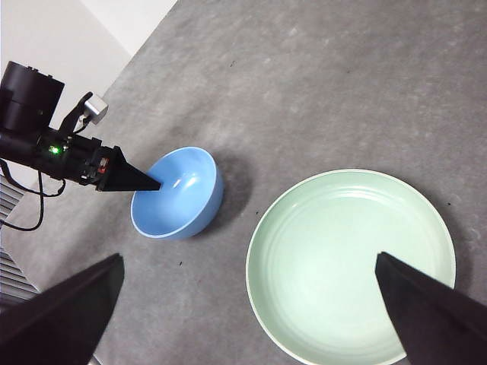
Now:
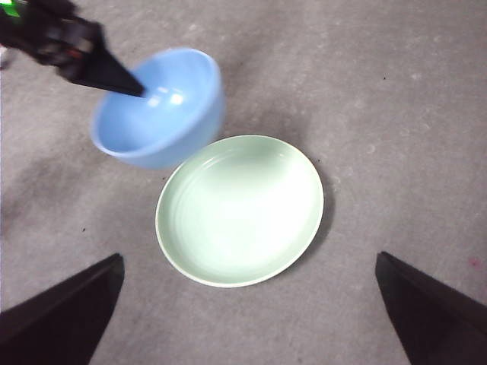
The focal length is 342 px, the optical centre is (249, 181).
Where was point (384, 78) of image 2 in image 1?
out of view
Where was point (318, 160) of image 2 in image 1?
[448, 204]
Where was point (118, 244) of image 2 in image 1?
[210, 284]
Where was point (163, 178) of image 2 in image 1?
[257, 212]
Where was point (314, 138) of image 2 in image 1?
[443, 171]
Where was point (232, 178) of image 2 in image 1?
[333, 220]
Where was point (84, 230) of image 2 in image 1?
[180, 262]
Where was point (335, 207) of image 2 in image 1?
[473, 274]
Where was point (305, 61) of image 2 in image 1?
[431, 65]
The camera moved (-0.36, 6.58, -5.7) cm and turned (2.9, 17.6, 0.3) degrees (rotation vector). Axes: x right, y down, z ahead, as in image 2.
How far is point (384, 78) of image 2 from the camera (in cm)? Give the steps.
In image 1: out of view, so can't triangulate
Estimated depth: about 48.8 cm
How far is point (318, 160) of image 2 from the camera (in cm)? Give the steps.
In image 1: (448, 204)
Lens distortion: small
Corrected for the turn = (448, 204) rotated by (-2.9, -17.6, -0.3) degrees = (326, 217)
Disparity in y = 217 - 160 = 57 px
Pixels from centre = 217 - 181 = 36 px
Depth = (focal length * move down - pixels from centre * move ahead) / disparity = (342 * 6.58 - 36 * (-5.7)) / 57 = (2250.36 - (-205.2)) / 57 = 2455.56 / 57 = 43.1 cm
